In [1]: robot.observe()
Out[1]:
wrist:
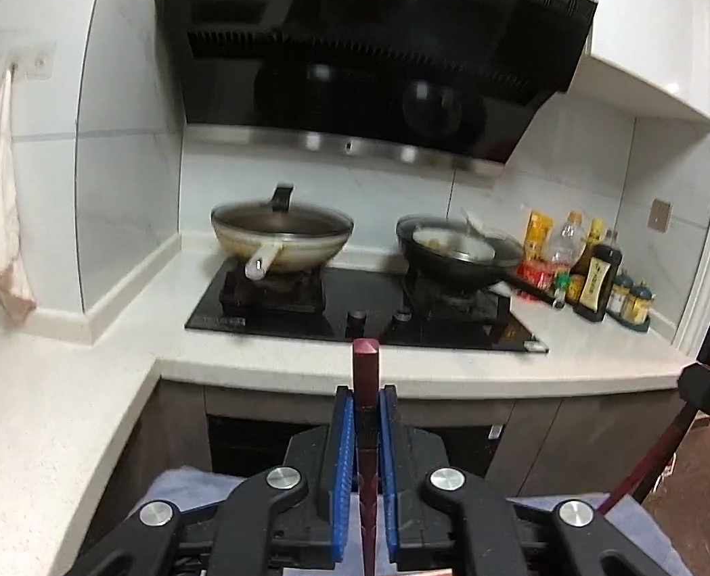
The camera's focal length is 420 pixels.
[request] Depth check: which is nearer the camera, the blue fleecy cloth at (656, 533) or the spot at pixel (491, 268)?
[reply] The blue fleecy cloth at (656, 533).
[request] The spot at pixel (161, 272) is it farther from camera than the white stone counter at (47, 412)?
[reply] Yes.
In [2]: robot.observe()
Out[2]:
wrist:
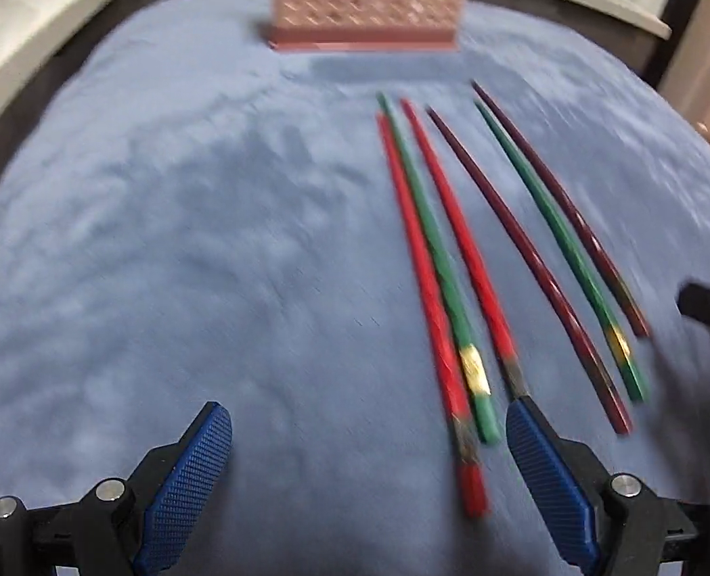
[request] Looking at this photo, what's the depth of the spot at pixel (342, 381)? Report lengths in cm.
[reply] 15.8 cm.
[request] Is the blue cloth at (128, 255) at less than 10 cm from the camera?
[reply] No.
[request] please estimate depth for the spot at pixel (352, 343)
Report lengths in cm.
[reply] 16.7 cm.
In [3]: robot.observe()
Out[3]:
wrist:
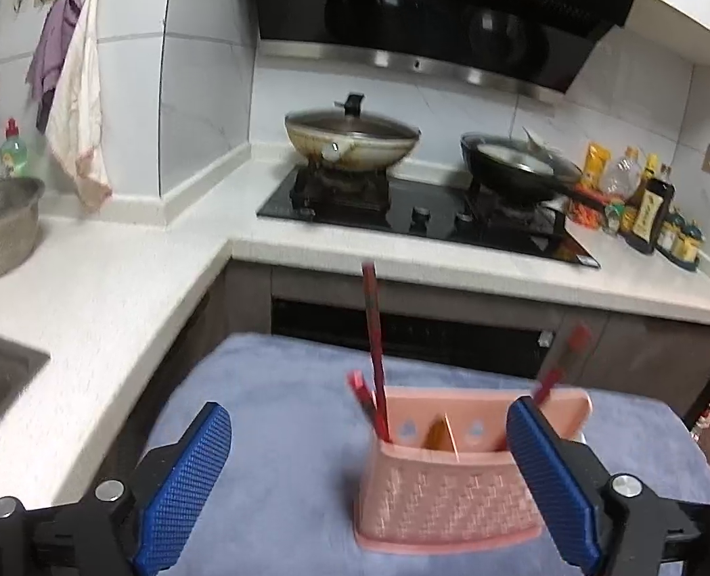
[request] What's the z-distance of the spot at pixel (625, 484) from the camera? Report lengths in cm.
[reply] 6.6 cm.
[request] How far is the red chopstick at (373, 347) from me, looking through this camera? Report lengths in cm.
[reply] 28.7 cm.
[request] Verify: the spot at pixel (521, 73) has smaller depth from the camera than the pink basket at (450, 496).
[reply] No.
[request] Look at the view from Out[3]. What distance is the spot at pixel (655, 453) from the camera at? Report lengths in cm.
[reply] 41.2 cm.
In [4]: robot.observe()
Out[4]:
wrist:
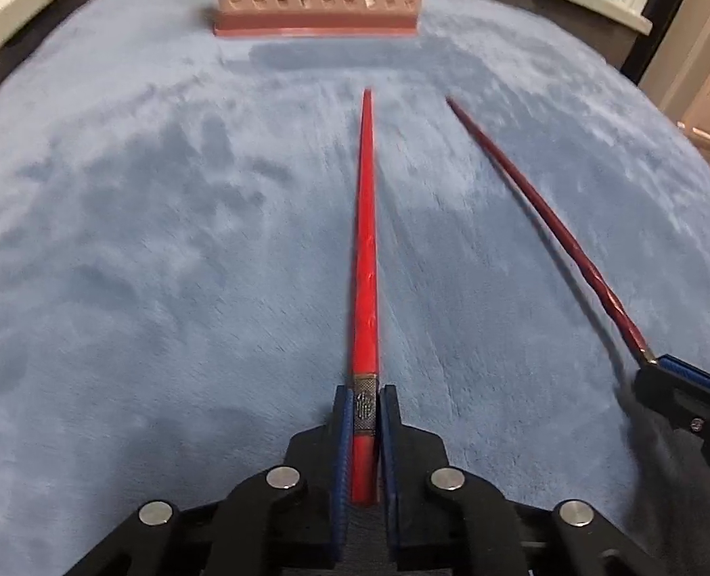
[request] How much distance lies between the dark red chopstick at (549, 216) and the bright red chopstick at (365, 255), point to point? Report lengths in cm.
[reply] 10.5 cm.
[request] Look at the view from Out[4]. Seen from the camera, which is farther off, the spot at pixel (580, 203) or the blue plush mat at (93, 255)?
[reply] The spot at pixel (580, 203).
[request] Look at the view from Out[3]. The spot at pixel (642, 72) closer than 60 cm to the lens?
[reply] No.
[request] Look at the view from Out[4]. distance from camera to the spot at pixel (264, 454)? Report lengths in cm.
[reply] 12.5 cm.
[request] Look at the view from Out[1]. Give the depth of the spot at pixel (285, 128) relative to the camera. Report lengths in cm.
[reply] 100.7 cm.
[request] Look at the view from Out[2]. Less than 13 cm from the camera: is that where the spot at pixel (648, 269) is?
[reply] No.
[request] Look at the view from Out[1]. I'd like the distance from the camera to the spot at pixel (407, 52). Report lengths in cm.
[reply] 77.0 cm.
